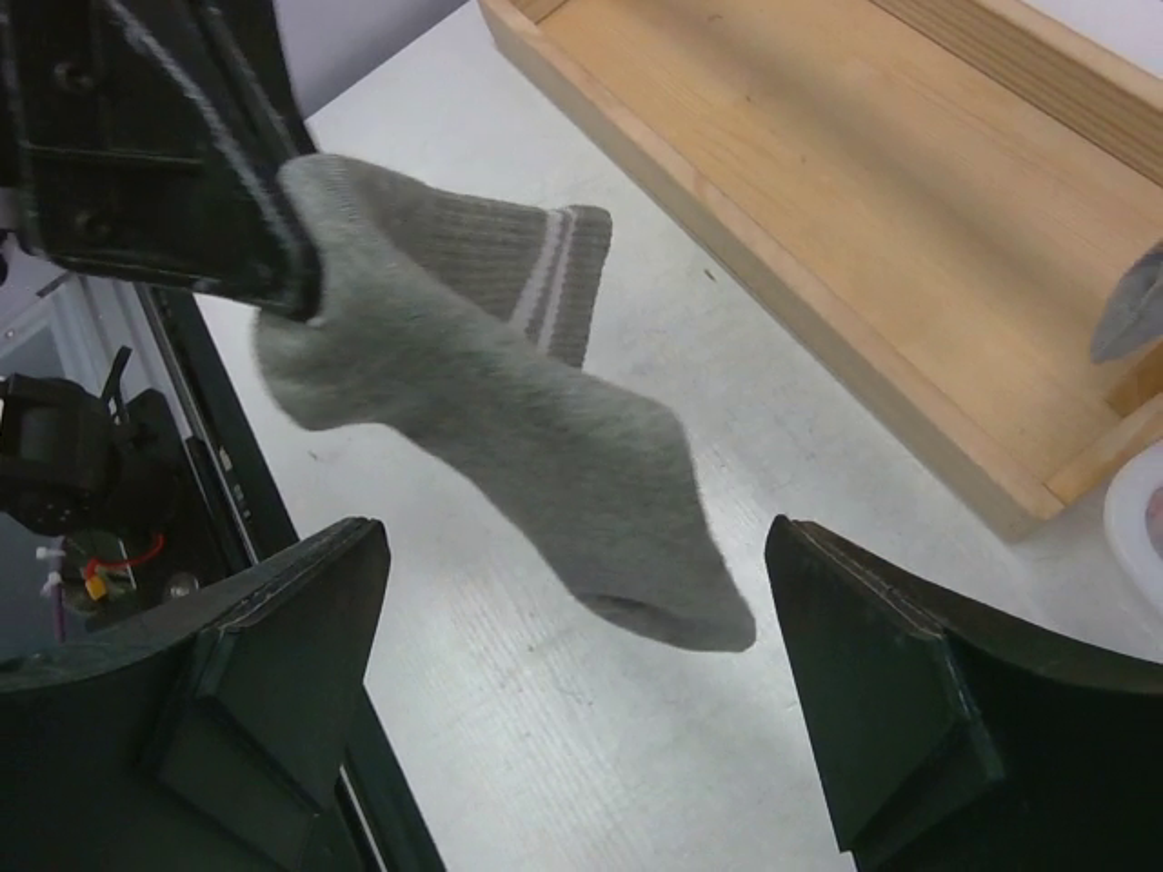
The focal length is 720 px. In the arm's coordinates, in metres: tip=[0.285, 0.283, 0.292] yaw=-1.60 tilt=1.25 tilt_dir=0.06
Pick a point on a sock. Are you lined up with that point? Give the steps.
Sock: pixel (584, 462)
Spot straight below the gripper: (579, 538)
Gap right in the image ≈ 0.006 m
Gap up in the image ≈ 0.010 m
Image right, in the arm's axes = (cos(yaw), sin(yaw)) = (cos(-1.60), sin(-1.60)) = (-0.029, -1.000)
Image up, in the arm's axes = (-sin(yaw), cos(yaw)) = (1.000, -0.029)
Move = gap right × image right + gap up × image up = 0.006 × (-0.029, -1.000) + 0.010 × (1.000, -0.029) = (0.010, -0.006) m
Target = tip + move = (0.285, 0.283) + (0.010, -0.006) = (0.295, 0.277) m
Length of the move = √(0.010² + (-0.006)²) = 0.012 m
Lined up (within 0.02 m)? 0.012 < 0.02, so yes
